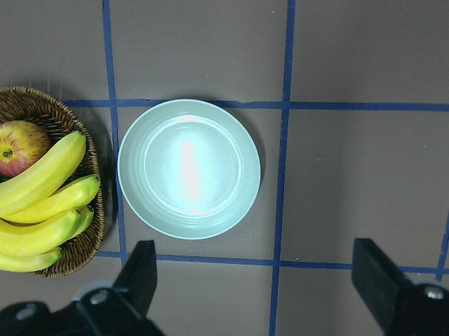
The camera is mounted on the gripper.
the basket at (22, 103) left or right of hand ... left
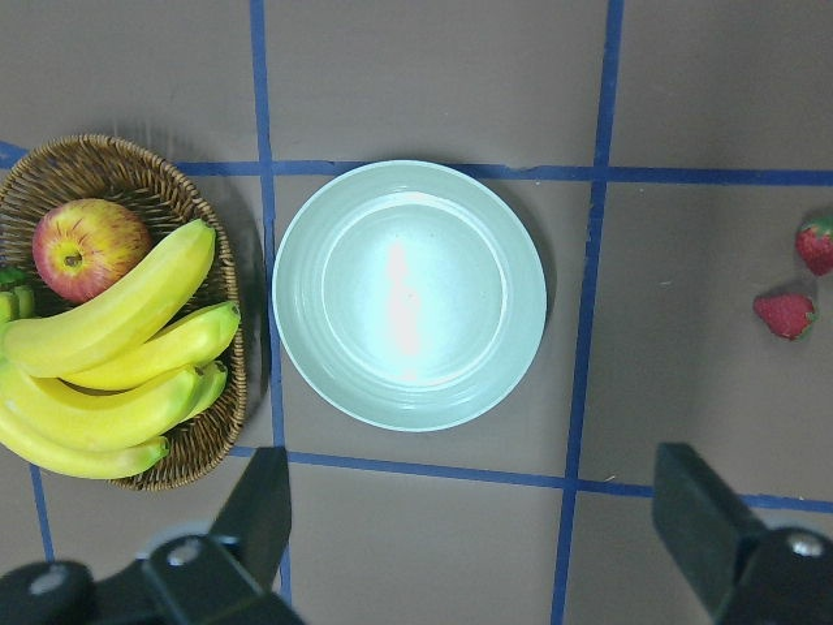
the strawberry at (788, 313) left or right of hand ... right
